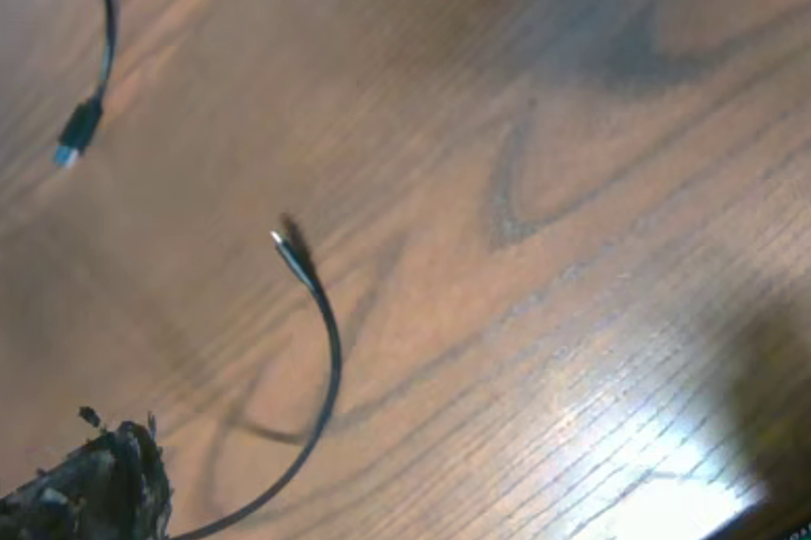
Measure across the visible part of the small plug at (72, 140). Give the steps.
True size: about 4.8 cm
Edge pixels: (59, 165), (96, 100)
Size in the image = sqrt((96 - 59)^2 + (165 - 100)^2) = 75 px
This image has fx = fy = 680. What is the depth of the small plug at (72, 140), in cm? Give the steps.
Depth = focal length * true size / size in the image = 680 * 4.8 / 75 = 43.5 cm
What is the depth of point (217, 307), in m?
0.381
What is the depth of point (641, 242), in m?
0.300
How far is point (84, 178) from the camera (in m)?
0.419
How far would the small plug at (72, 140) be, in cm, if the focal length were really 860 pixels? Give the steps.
Depth = focal length * true size / size in the image = 860 * 4.8 / 75 = 55.0 cm
